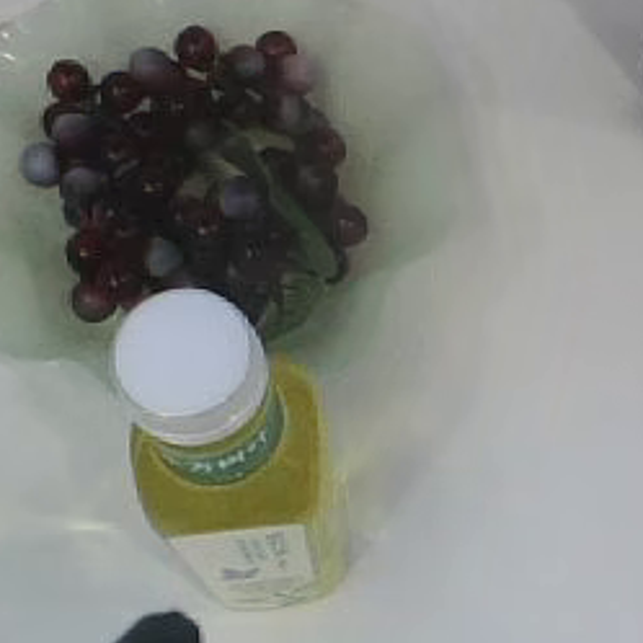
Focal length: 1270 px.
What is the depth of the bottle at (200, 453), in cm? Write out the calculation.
True size ≈ 6.1 cm
Edges: (132, 469), (321, 426)
Apparent size = √((321 - 132)² + (469 - 426)²) = 194 px
Distance = focal length · true size / apparent size = 1270 · 6.1 / 194 = 39.9 cm
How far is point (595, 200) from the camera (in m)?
0.591
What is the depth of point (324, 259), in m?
0.528
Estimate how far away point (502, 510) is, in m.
0.535
